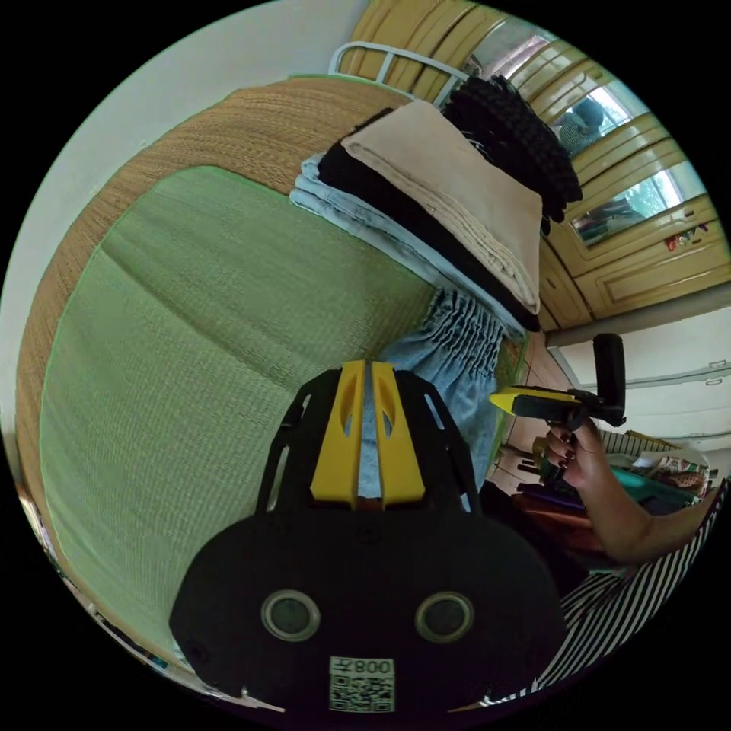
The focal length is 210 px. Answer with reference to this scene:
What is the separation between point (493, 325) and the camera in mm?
294

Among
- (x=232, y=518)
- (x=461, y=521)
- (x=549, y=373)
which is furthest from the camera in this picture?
(x=549, y=373)

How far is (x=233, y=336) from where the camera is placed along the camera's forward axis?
22.5 cm

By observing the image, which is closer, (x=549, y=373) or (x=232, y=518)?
(x=232, y=518)

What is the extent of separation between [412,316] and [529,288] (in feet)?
0.62

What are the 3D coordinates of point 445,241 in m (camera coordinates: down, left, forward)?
(-0.177, -0.100, 0.243)

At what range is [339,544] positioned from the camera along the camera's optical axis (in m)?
0.04

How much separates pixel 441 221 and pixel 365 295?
140 millimetres

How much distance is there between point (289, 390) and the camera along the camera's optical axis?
24.1 centimetres

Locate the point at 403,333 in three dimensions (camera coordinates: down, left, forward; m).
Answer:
(-0.054, -0.046, 0.284)

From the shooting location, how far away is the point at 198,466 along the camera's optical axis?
19.9 cm

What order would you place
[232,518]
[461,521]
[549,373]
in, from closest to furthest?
[461,521], [232,518], [549,373]

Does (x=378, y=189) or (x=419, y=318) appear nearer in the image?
(x=378, y=189)

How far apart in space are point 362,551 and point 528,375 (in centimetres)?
160.6

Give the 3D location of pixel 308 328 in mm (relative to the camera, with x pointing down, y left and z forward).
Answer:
(-55, 74, 252)

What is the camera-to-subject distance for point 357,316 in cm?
26.9

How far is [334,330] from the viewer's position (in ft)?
0.85

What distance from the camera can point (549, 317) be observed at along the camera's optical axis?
1.20m

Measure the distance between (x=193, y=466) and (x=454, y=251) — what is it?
0.44 m

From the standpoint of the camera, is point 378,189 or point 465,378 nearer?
point 378,189

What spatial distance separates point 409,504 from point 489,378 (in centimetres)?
29.2

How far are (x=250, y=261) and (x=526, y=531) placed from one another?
2.120 ft

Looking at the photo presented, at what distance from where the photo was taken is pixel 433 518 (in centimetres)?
5.0
